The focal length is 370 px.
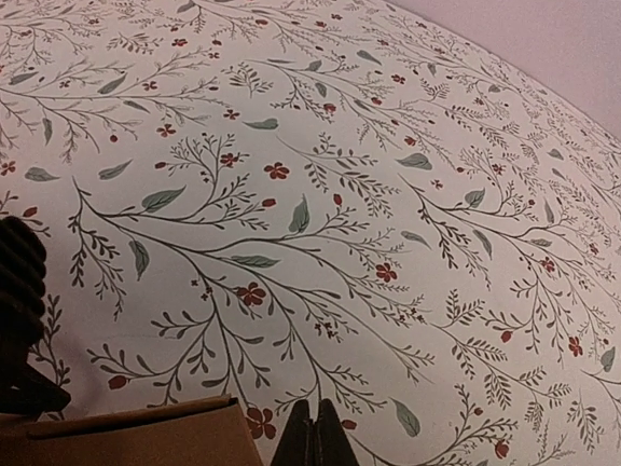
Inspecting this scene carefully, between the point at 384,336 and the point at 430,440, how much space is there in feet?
0.232

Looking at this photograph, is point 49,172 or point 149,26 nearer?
point 49,172

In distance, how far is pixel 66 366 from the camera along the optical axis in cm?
16.1

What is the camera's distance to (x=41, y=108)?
0.248m

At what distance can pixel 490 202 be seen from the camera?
0.975 feet

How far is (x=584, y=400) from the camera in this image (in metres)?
0.213

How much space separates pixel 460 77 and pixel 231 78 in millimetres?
286

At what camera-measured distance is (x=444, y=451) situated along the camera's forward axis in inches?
7.13

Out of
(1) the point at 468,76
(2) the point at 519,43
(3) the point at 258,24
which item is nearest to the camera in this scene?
(3) the point at 258,24

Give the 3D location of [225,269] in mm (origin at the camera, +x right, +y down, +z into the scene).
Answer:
(-50, 22, 214)

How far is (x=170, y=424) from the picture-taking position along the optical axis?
12.0 centimetres

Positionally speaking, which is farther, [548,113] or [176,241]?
[548,113]

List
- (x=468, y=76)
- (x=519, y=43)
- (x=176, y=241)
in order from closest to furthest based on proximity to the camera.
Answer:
(x=176, y=241) < (x=468, y=76) < (x=519, y=43)

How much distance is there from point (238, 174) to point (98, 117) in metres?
0.133

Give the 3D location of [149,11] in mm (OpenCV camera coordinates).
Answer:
(-193, -264, 355)

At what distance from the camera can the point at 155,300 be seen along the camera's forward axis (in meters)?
0.194

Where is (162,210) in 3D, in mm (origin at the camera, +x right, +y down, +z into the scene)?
(-96, -14, 225)

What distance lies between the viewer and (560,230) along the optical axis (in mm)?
303

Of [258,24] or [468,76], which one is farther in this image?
[468,76]

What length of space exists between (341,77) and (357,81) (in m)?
0.017

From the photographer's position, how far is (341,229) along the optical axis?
24.7 centimetres

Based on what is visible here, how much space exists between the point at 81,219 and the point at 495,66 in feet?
1.809

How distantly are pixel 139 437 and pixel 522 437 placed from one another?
0.746 feet
